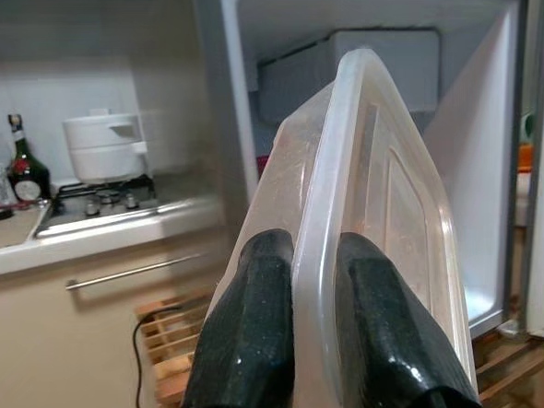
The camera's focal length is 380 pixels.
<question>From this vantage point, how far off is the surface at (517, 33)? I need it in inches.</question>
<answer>approximately 17.9 inches</answer>
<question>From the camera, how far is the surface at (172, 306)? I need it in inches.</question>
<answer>approximately 28.7 inches</answer>
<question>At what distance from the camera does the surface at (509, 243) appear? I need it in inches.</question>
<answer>approximately 20.1 inches</answer>
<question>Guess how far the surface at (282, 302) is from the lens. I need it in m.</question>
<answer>approximately 0.067 meters</answer>
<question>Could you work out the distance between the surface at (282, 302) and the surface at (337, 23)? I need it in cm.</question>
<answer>approximately 43.2 centimeters</answer>
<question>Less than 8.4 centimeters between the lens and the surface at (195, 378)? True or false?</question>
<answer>true</answer>
